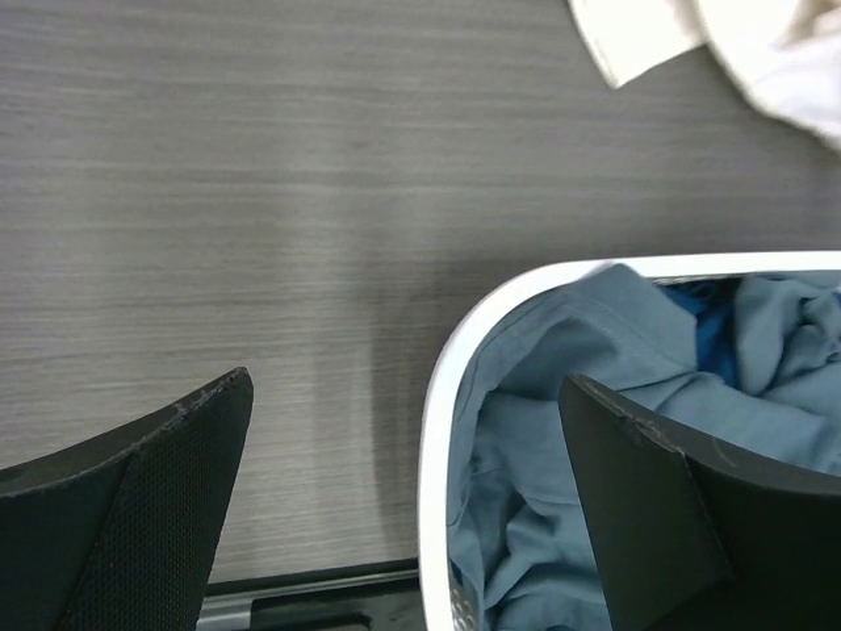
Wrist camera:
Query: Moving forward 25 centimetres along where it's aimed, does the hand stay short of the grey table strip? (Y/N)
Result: N
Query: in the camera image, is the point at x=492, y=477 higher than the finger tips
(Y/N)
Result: N
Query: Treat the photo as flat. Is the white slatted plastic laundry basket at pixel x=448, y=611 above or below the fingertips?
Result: Below
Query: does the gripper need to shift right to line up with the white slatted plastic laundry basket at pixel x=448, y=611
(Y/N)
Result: Y
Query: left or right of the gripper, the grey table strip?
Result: Left
